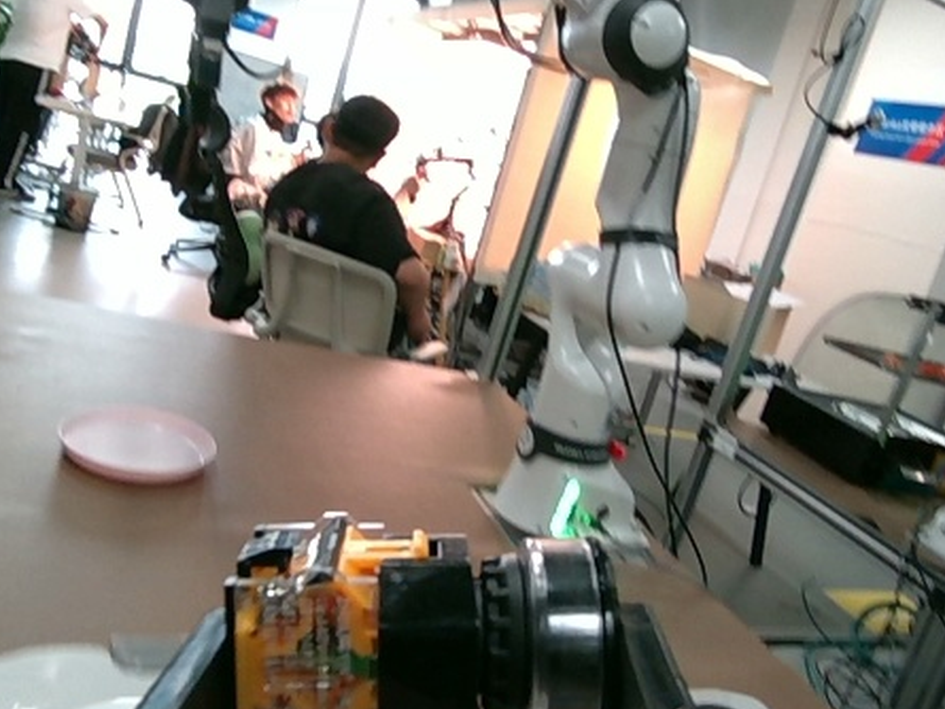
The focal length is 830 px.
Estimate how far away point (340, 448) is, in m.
1.241
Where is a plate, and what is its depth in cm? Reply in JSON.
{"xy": [124, 444], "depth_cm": 102.0}
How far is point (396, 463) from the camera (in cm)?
124.7
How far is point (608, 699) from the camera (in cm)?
14.0
